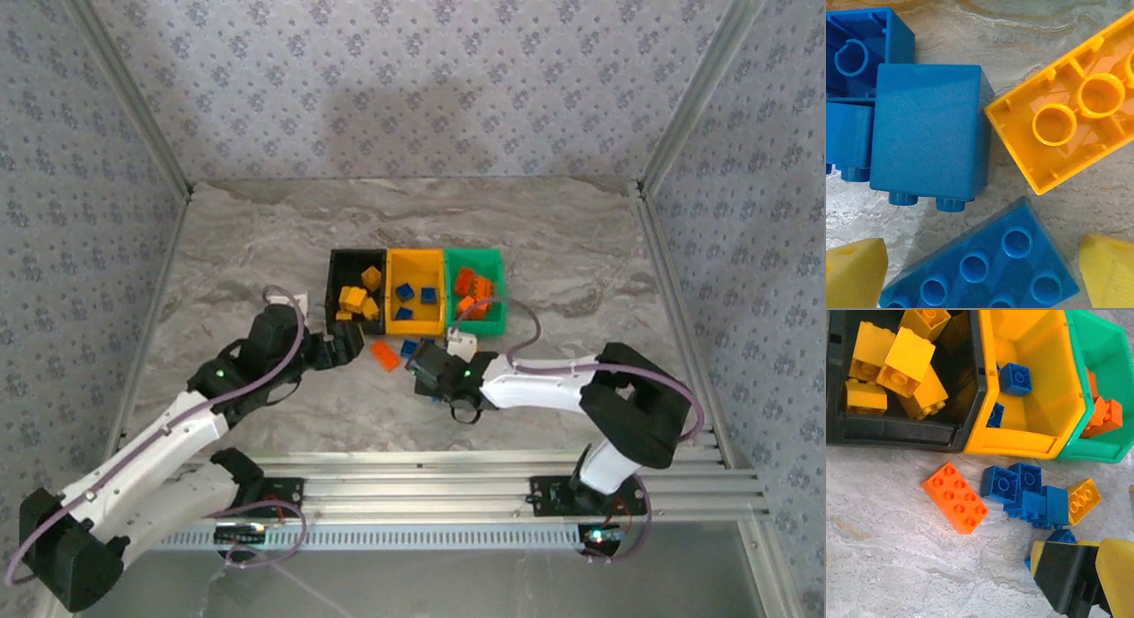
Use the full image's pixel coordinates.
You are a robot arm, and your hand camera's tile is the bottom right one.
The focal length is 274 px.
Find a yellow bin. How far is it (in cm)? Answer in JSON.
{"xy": [1009, 445], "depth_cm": 27.4}
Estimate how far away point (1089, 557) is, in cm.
21.9
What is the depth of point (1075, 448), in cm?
31.2
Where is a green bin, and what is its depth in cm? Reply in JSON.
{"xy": [1109, 361], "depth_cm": 37.6}
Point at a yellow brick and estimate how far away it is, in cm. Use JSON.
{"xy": [1083, 501], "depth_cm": 32.9}
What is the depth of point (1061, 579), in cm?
22.5
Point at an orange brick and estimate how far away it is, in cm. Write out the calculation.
Position in the image: (955, 496)
Edge pixels: (935, 473), (977, 525)
Size in the image = √((977 - 935)² + (525 - 473)²) = 67 px
Physical size ≈ 6.2 cm
Depth = focal length · physical size / size in the image = 274 · 6.2 / 67 = 25.4 cm
